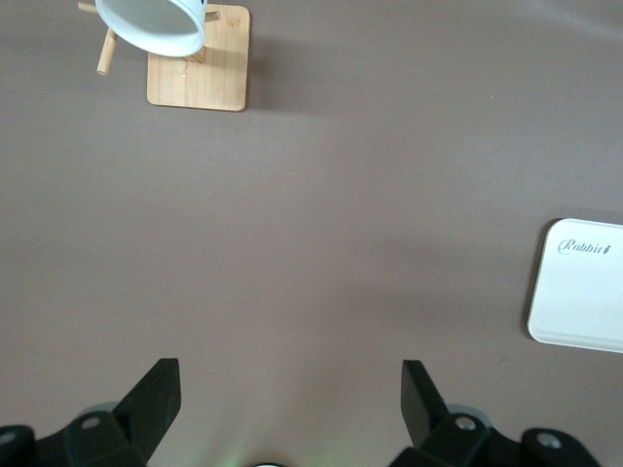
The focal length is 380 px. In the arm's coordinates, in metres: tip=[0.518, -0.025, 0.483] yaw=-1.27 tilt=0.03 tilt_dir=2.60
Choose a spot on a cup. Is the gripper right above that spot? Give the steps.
Cup: at (161, 26)
Where the gripper would land: (314, 243)
Offset right in the picture: about -0.149 m
Offset up in the picture: about 0.258 m
Picture right, in the arm's axes = (cos(yaw), sin(yaw)) = (cos(-1.27), sin(-1.27)) = (0.296, -0.955)
Picture up, in the arm's axes = (-sin(yaw), cos(yaw)) = (0.955, 0.296)
Move = offset right * picture right + offset up * picture up = -0.149 * (0.296, -0.955) + 0.258 * (0.955, 0.296) = (0.202, 0.219) m
Goal = tip + move = (0.518, -0.025) + (0.202, 0.219) = (0.720, 0.194) m
Distance to move = sqrt(0.202^2 + 0.219^2) = 0.298 m
Lined up (within 0.02 m)? 0.298 >= 0.02, so no
